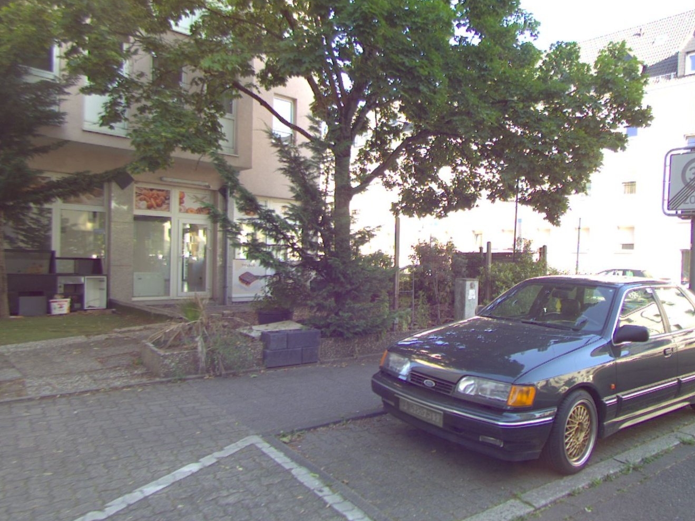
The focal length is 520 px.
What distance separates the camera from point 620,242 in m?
29.0

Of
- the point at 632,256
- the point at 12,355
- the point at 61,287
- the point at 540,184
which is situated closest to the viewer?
the point at 12,355

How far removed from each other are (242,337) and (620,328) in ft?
14.1

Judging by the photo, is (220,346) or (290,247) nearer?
(220,346)

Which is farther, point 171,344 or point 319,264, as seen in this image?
point 319,264

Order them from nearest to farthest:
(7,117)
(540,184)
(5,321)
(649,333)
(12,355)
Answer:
(649,333)
(12,355)
(7,117)
(5,321)
(540,184)

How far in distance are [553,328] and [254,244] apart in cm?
394

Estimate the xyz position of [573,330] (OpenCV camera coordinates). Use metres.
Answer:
(1.85, 0.55, 4.16)

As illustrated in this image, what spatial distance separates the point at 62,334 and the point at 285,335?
3963 mm

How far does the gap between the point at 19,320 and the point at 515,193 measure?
10895 mm

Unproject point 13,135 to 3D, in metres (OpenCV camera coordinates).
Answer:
(-6.05, -2.18, 9.95)

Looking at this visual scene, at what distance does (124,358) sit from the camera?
6.65 m

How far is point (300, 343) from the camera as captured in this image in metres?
6.77

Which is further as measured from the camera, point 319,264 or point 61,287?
point 61,287

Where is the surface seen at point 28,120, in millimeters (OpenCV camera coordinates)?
(-6266, -2649, 10796)

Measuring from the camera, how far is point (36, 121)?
9.52 m

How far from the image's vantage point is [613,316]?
4302 millimetres

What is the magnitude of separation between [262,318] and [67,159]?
7.81 m

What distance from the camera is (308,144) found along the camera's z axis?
683cm

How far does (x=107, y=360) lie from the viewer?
665cm

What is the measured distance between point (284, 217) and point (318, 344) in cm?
166

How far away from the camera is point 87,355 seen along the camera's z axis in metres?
6.84

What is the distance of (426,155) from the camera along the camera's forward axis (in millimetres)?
13213
